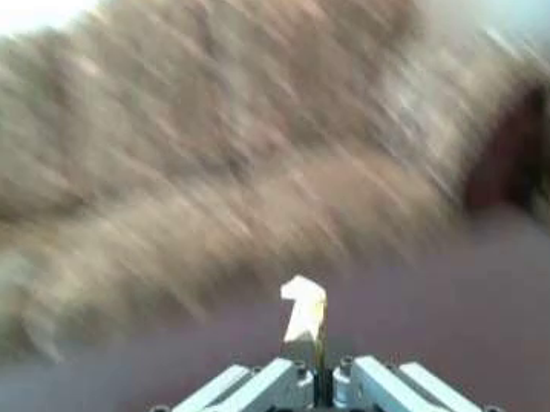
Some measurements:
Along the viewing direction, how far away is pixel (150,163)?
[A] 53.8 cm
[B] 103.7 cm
[B] 103.7 cm
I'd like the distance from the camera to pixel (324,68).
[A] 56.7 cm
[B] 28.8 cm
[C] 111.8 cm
[C] 111.8 cm
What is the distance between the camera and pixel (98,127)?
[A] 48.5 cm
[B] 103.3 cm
[B] 103.3 cm
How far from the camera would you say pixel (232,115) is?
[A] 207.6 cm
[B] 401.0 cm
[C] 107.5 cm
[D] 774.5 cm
[C] 107.5 cm
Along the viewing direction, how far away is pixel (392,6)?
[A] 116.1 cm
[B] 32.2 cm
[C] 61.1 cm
[A] 116.1 cm
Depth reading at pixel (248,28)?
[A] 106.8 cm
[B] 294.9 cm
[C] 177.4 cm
[A] 106.8 cm
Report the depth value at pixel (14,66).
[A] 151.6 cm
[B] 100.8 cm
[B] 100.8 cm
